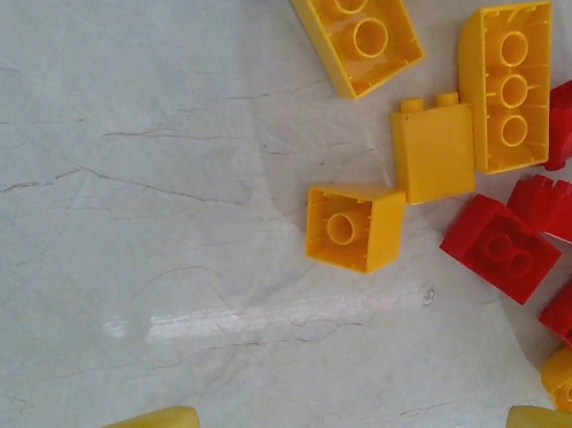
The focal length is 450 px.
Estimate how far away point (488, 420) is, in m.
0.28
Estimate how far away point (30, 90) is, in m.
0.15
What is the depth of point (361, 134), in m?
0.19
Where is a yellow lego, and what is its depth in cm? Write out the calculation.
Position in the image: (505, 39)
Edge pixels: (504, 6), (504, 170)
Span in the image = 170 - 6 = 164 px
Real span ≈ 6.3 cm
Distance from the camera = focal length * real span / span in the image = 450 * 6.3 / 164 = 17.3 cm
